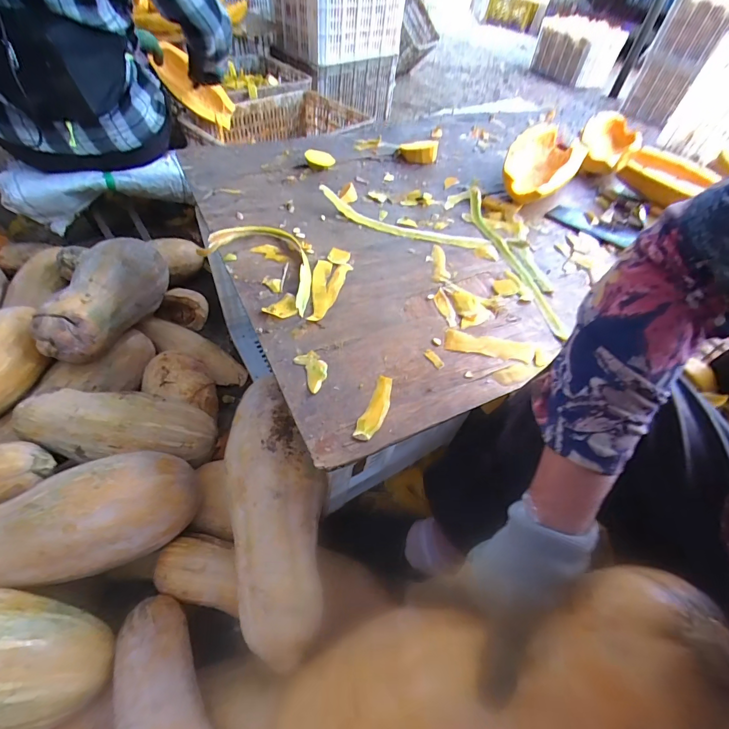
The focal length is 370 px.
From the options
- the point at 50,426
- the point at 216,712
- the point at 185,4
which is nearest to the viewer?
the point at 216,712

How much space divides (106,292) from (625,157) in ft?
3.502

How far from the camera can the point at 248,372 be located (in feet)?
2.841

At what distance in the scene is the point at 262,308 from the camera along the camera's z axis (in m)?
0.476

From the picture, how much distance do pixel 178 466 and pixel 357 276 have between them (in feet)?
1.193

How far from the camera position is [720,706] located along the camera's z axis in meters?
0.206

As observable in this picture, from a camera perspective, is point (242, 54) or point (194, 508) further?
point (242, 54)

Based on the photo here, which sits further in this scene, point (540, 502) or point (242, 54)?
point (242, 54)

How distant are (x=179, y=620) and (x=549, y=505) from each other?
1.477ft

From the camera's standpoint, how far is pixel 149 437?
544mm

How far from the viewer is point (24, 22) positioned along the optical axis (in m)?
0.638

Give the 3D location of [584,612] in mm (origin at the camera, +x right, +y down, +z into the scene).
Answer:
(151, 170, 254)

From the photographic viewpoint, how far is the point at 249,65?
1628 mm

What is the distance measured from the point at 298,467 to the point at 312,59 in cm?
188.9

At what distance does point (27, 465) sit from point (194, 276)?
25.23 inches

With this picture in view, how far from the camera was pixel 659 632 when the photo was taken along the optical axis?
0.745 feet

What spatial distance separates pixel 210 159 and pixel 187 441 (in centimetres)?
54.7

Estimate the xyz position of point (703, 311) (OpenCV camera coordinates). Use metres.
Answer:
(0.220, -0.034, 0.241)

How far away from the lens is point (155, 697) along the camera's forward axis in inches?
14.71

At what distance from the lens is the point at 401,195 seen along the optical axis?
2.310 feet

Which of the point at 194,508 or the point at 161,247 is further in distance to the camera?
the point at 161,247

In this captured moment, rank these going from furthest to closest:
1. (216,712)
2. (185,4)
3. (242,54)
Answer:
(242,54) → (185,4) → (216,712)

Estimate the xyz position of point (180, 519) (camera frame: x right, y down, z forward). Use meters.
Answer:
(-0.237, 0.199, 0.477)
